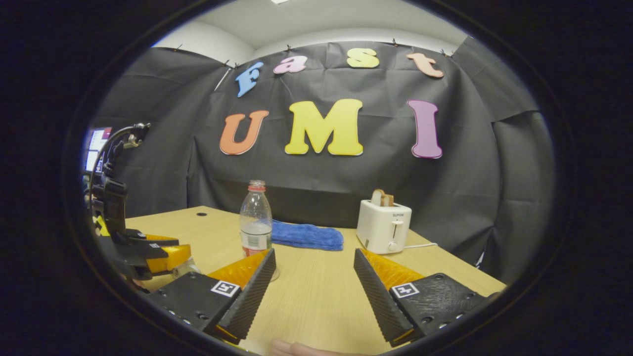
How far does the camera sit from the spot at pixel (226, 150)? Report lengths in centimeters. 83.4 cm
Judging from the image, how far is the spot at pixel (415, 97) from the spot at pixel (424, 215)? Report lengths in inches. 24.2 in
